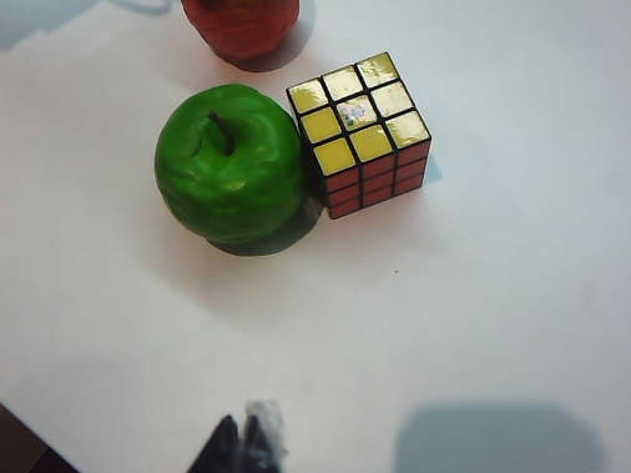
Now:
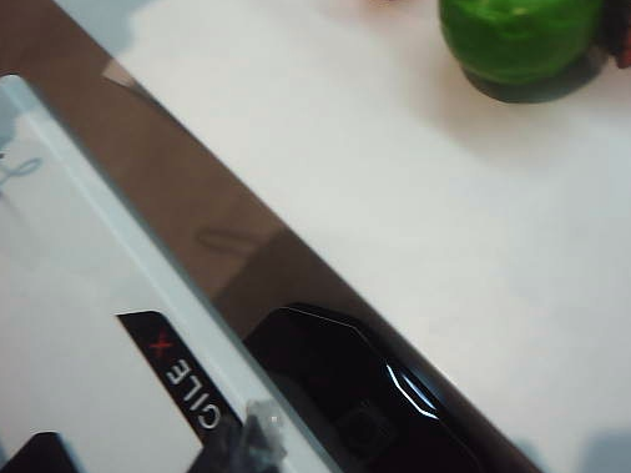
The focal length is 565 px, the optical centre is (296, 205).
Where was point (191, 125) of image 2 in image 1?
out of view
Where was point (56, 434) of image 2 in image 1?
out of view
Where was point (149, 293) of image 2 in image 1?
out of view
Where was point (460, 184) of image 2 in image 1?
[201, 343]
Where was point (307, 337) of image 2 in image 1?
hidden
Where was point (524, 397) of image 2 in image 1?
out of view
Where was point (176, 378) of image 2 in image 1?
out of view
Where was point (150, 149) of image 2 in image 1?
out of view
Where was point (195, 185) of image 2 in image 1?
out of view
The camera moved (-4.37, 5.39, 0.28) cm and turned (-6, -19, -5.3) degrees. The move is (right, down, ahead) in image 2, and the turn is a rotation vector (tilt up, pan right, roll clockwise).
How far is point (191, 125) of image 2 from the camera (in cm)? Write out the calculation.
Match in image 1: out of view, so can't triangulate
Depth ≈ 39.9 cm
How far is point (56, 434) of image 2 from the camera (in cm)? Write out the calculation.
Match in image 1: out of view, so can't triangulate
Depth ≈ 36.2 cm
